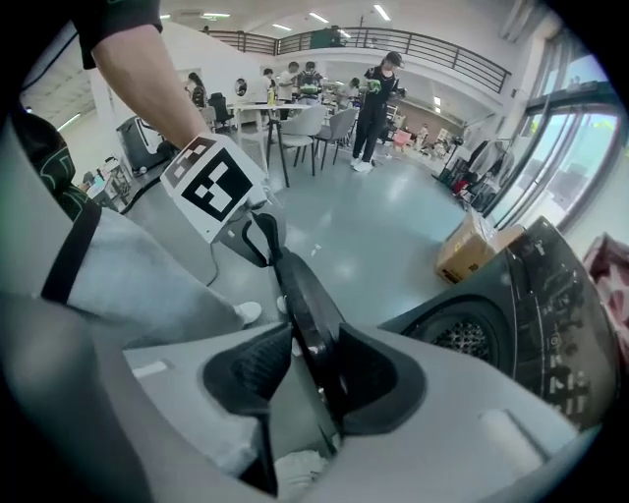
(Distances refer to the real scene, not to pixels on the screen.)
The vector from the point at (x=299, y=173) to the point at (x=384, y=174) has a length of 1.48 m.
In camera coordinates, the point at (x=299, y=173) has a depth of 1.67 m.
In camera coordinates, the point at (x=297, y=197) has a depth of 1.34 m.
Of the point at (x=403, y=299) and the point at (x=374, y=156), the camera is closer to the point at (x=403, y=299).
